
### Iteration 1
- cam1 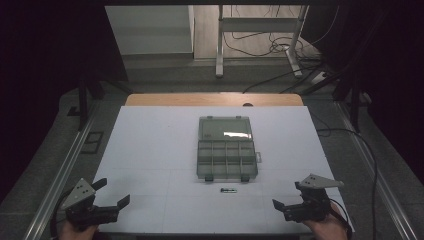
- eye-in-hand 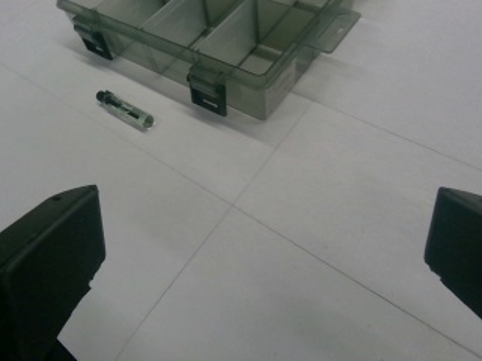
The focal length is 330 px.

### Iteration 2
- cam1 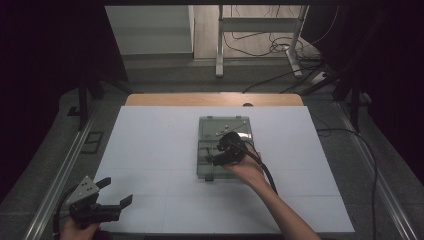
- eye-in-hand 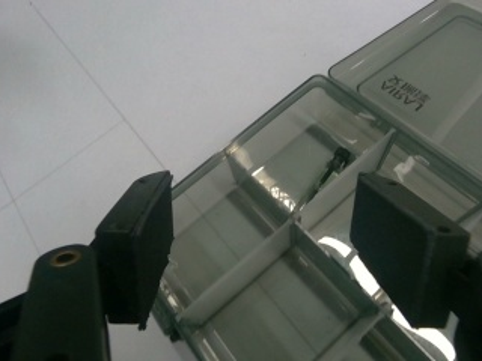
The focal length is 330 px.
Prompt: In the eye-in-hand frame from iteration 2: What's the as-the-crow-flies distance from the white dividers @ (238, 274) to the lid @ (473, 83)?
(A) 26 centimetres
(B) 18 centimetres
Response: (B)

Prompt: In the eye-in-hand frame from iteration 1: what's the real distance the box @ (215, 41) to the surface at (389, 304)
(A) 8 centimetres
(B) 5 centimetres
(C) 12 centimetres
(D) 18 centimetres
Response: (D)

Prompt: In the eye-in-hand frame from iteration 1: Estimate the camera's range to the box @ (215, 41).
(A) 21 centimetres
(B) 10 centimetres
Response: (A)

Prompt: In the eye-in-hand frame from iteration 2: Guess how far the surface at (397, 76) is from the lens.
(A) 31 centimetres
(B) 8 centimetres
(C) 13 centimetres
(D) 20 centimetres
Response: (D)

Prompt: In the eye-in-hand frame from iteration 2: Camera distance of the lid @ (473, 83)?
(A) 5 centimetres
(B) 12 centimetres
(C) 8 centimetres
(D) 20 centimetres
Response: (D)

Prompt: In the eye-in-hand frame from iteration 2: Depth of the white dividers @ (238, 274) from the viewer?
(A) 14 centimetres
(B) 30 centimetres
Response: (A)

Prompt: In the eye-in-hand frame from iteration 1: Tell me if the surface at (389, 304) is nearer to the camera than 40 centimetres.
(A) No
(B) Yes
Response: (B)

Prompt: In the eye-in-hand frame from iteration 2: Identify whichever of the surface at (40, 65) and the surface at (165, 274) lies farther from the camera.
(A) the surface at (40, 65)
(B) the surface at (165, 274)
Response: (A)

